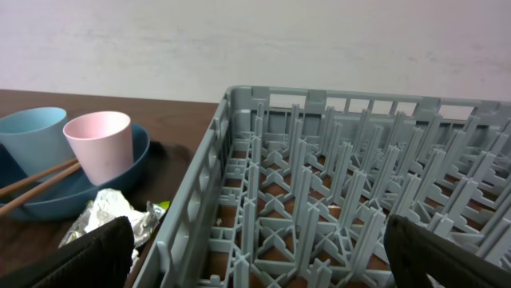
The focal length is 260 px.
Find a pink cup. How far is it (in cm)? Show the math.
Location: (91, 132)
Endpoints: (90, 113), (122, 173)
Span in pixels = √((122 − 90)² + (173 − 113)²) = 68 px
Physical span ≈ 9.1 cm
Depth = focal length × physical span ÷ span in pixels = 260 × 9.1 ÷ 68 = 34.8 cm
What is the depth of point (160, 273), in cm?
17.0
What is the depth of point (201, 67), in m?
0.567
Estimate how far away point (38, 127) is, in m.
0.347
